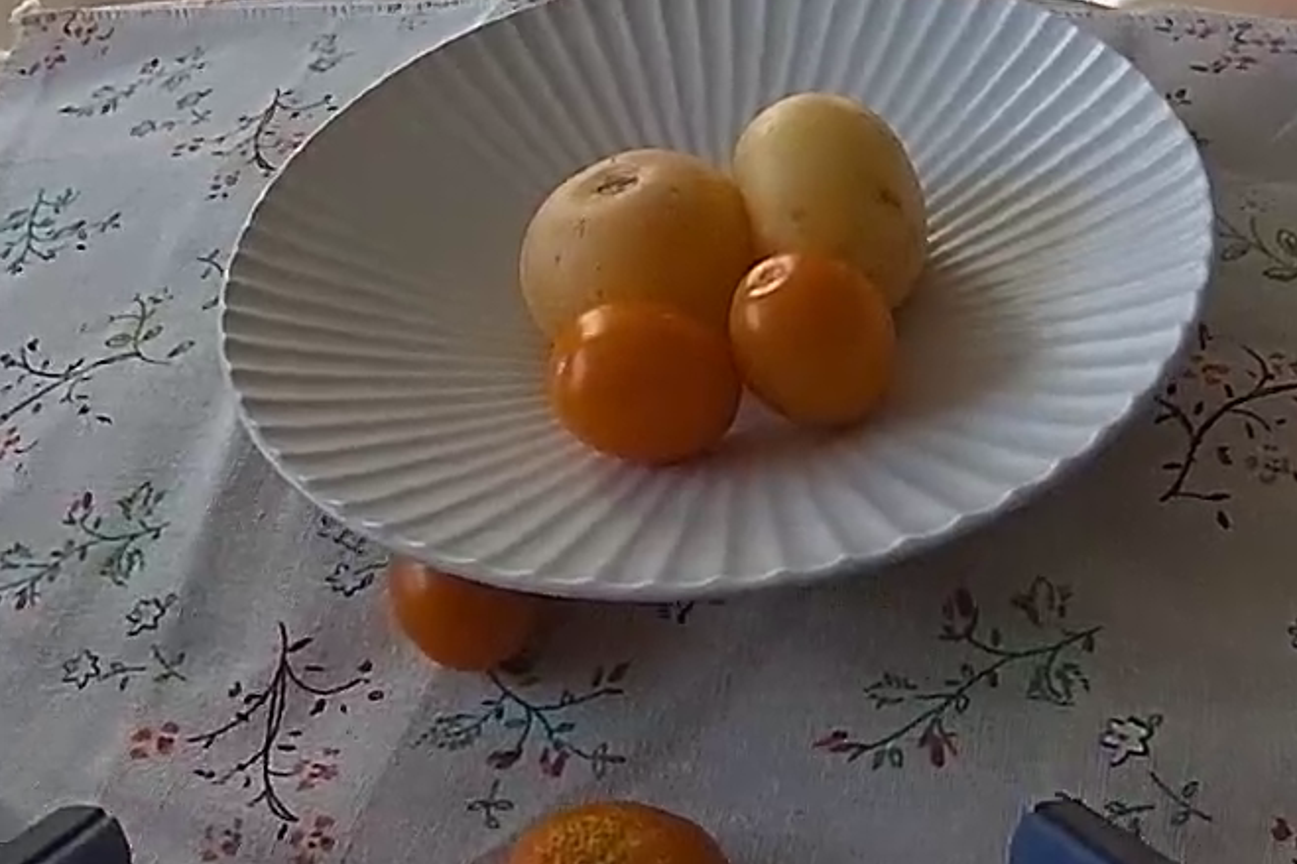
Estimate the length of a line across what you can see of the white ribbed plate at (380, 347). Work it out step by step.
Actual size ≈ 20.4 cm
Edge pixels: (222, 341), (1209, 218)
Size in the image = sqrt((1209 - 222)^2 + (341 - 218)^2) = 995 px
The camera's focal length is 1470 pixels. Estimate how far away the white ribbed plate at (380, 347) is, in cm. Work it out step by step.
Depth = focal length * actual size / size in the image = 1470 * 20.4 / 995 = 30.1 cm
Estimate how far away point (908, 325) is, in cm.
30.5
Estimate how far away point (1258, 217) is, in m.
0.321
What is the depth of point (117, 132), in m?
0.452
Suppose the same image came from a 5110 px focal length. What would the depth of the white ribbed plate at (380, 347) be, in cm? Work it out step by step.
Depth = focal length * actual size / size in the image = 5110 * 20.4 / 995 = 104.8 cm
